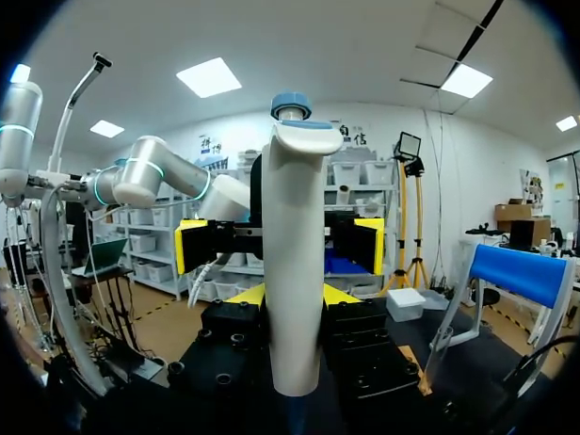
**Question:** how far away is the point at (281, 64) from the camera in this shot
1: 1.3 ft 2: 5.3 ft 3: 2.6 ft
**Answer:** 2

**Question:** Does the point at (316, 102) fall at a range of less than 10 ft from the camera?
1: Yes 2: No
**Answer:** 1

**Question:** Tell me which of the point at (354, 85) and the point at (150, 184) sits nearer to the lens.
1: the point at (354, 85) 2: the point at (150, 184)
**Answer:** 2

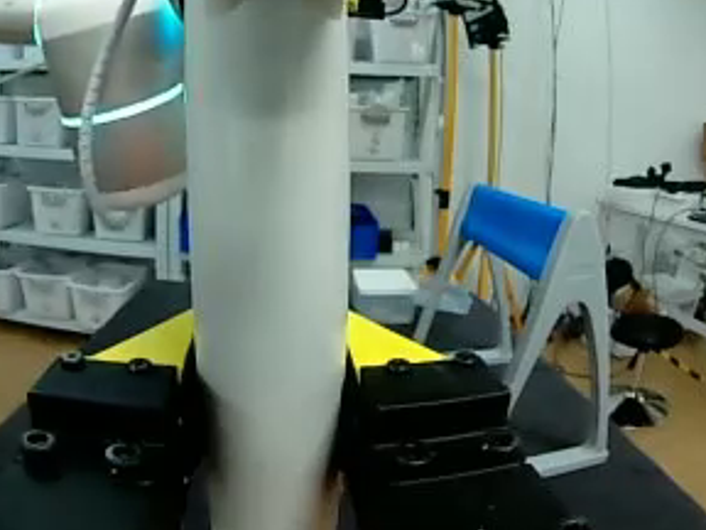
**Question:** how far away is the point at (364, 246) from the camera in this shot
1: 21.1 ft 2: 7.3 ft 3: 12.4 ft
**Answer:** 2

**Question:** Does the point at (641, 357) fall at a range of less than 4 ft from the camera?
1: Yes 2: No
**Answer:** 2

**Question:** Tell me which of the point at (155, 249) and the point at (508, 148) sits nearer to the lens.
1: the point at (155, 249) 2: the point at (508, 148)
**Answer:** 1

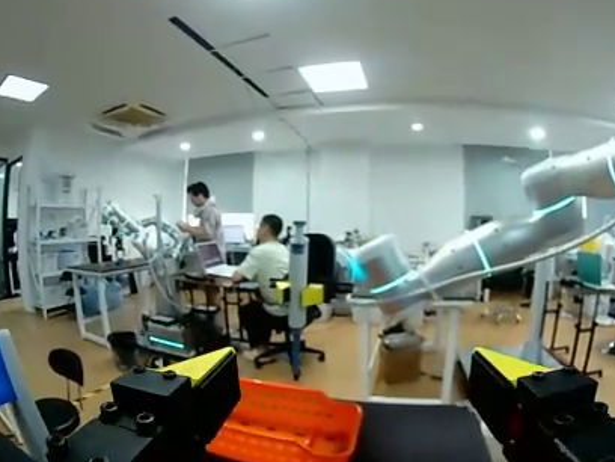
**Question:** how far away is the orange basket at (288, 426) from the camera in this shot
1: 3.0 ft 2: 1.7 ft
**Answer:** 2

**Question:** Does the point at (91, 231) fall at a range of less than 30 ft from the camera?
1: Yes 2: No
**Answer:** 1

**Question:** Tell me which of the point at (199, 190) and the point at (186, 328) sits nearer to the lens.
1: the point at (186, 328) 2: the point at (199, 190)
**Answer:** 1

